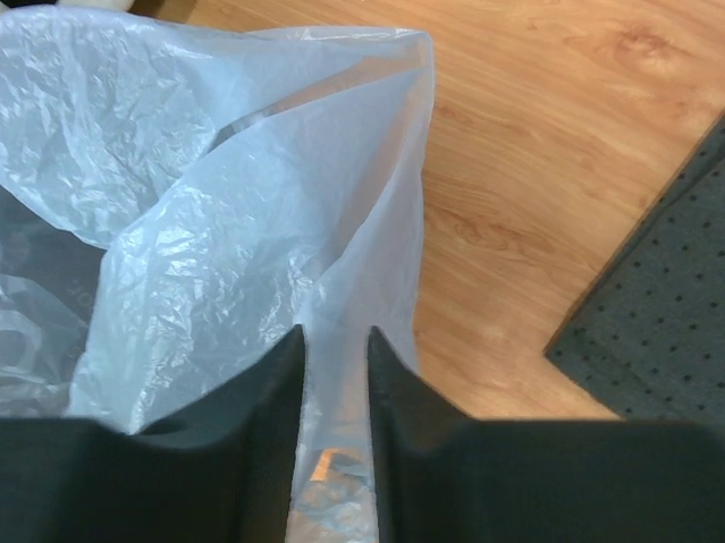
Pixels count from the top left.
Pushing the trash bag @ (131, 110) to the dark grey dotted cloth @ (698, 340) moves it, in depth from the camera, farther
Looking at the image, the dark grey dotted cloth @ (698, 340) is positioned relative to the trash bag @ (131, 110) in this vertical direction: down.
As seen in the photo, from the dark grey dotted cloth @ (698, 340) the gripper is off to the left.
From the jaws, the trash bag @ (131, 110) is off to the left as seen in the photo.
